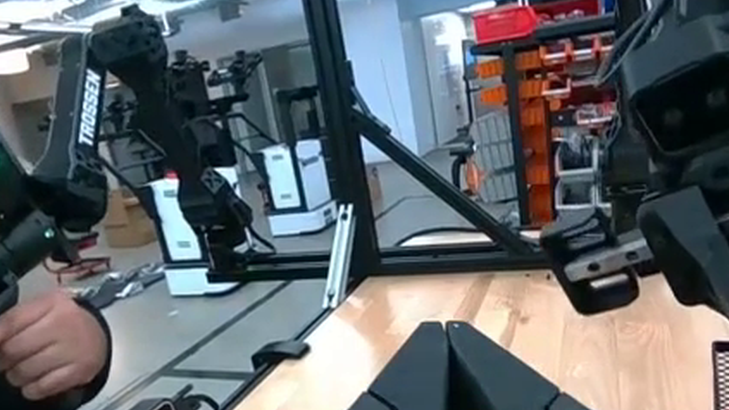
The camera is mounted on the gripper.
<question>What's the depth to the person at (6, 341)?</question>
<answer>35.4 cm</answer>
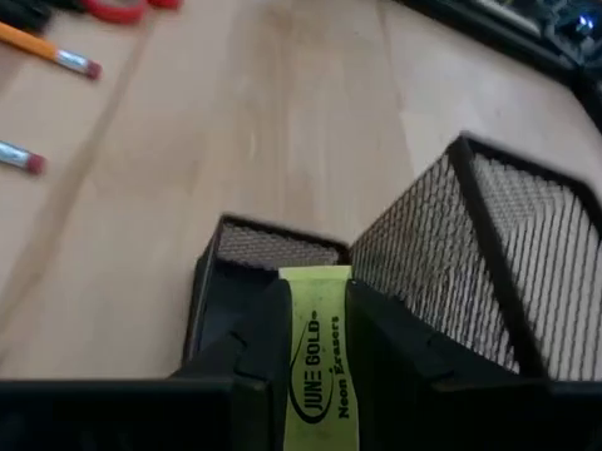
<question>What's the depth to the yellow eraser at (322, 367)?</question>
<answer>9.3 cm</answer>
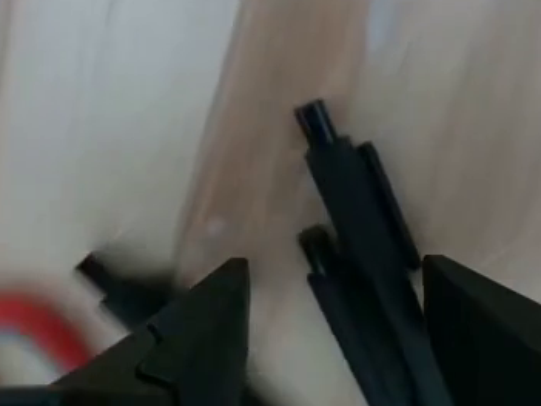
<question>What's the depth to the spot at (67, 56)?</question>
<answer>10.1 cm</answer>
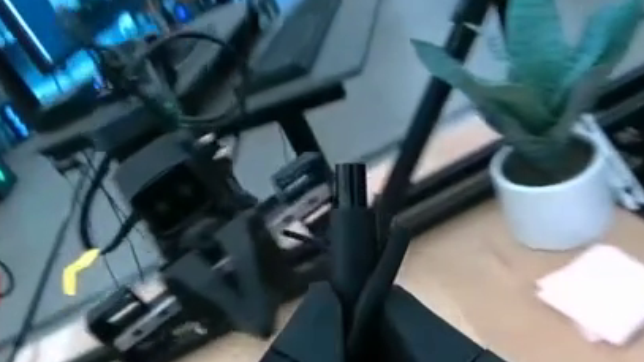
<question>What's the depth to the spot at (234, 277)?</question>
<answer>30.5 cm</answer>
